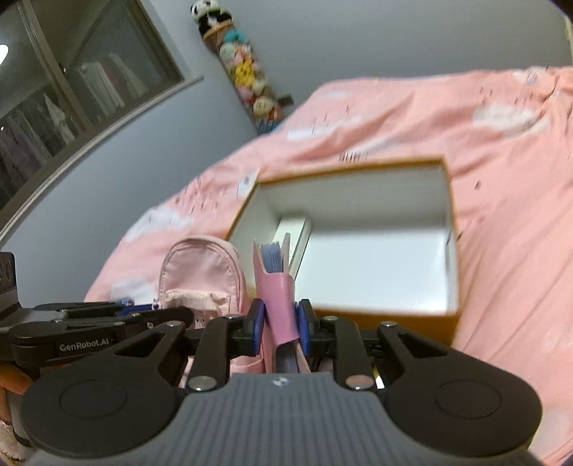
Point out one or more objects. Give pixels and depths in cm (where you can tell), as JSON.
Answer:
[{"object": "pouch", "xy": [202, 272], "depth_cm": 20.0}, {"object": "window", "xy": [72, 90]}, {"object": "pink notebook", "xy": [278, 298], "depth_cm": 12.8}]

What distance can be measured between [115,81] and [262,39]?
3.678ft

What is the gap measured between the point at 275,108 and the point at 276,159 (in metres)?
1.602

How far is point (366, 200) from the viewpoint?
0.386 m

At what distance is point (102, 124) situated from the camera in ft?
4.005

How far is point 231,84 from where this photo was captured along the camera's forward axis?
6.202ft

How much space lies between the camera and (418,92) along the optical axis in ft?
1.667

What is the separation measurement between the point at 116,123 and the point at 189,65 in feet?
2.429

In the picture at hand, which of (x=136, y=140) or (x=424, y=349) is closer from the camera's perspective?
(x=424, y=349)

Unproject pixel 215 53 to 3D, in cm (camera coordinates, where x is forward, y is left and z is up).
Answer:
(172.0, 52.8, 150.5)

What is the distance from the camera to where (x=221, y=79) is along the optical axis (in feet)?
5.893

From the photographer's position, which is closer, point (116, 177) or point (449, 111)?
point (449, 111)

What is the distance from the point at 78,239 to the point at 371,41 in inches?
84.88

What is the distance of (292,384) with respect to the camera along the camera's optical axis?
5.6 centimetres

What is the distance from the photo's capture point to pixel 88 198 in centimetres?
111.7

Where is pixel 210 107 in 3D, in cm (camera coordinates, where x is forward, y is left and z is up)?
(174.8, 52.0, 98.4)

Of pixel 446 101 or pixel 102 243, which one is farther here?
pixel 102 243

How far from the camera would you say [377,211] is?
1.298 feet
